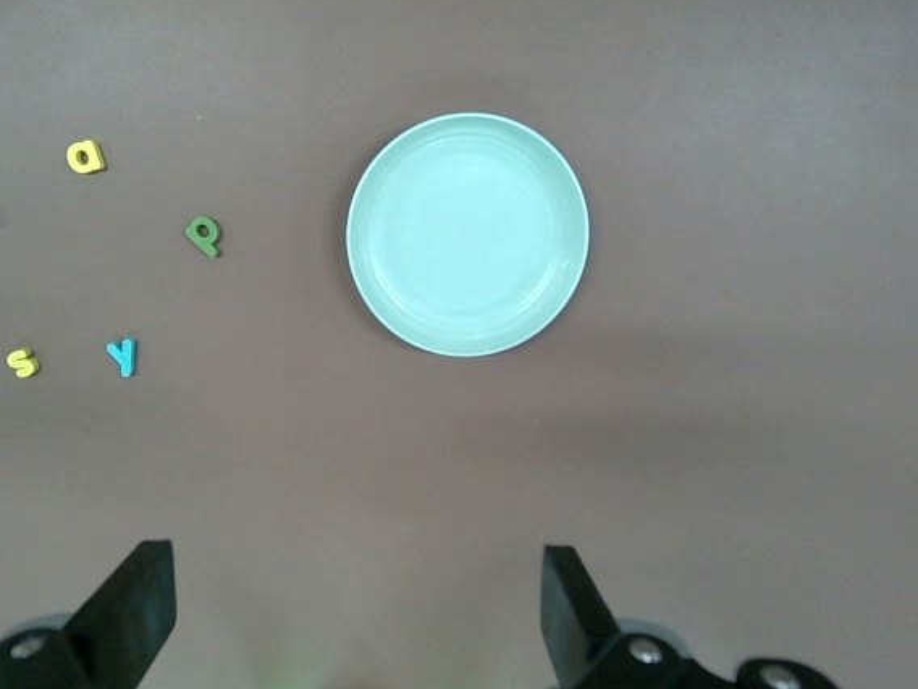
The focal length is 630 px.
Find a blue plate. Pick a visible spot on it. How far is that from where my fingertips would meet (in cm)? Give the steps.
Where the fingertips would meet: pixel (363, 558), depth ≈ 16.4 cm
Blue plate: pixel (467, 222), depth ≈ 52.8 cm
Forward = object depth − fingertip depth = 52.8 − 16.4 = 36.4 cm
Right of the fingertips ≈ 6.4 cm
Down from the fingertips ≈ -15.1 cm
Distance = √(forward² + right² + down²) = √(36.4² + 6.4² + (-15.1)²) = 39.9 cm
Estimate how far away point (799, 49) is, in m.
0.50
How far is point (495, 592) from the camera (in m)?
0.62
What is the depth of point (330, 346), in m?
0.56
